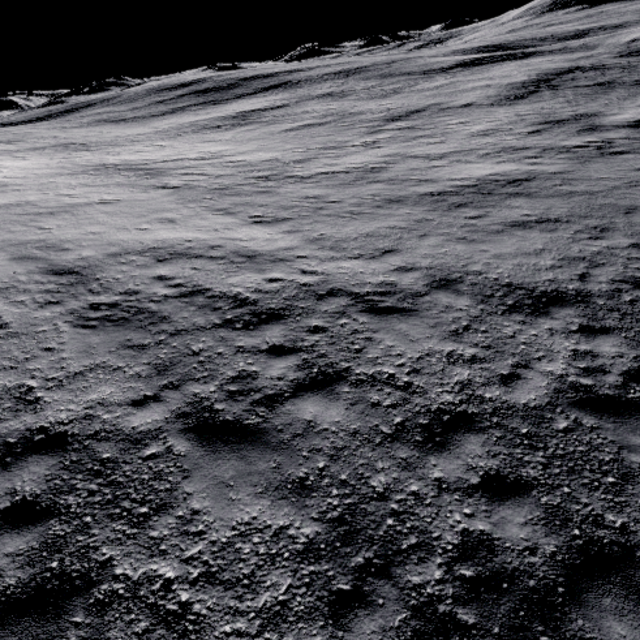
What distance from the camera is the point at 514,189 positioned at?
13.9 meters

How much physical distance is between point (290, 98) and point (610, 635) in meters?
56.2

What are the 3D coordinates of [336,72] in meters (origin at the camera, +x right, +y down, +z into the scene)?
(2.78, -40.16, 64.15)

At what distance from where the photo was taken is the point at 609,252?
9.89 m

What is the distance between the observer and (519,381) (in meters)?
6.79

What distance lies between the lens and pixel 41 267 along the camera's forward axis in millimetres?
10621

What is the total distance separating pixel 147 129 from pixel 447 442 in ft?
162

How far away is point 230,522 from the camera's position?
5.28m

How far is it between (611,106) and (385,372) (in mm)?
26250

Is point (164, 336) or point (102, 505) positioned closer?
point (102, 505)

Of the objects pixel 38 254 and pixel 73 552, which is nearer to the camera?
pixel 73 552

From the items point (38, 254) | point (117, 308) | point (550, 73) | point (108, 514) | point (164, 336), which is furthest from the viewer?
point (550, 73)

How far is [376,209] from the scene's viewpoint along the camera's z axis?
45.0ft

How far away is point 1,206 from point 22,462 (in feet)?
44.0

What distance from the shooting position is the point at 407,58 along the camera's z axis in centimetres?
7084

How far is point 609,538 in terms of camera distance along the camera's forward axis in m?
4.87

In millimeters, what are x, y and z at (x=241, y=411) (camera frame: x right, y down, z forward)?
(-1197, 1376, 6630)

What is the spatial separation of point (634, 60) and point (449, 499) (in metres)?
47.4

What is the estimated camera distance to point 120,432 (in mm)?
6358

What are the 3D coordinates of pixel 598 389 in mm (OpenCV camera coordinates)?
(4390, 1060, 6534)

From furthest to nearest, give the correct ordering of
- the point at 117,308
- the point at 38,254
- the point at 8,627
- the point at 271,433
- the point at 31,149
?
the point at 31,149 > the point at 38,254 > the point at 117,308 > the point at 271,433 > the point at 8,627

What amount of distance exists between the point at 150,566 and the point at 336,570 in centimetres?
205

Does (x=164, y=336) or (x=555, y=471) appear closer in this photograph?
(x=555, y=471)
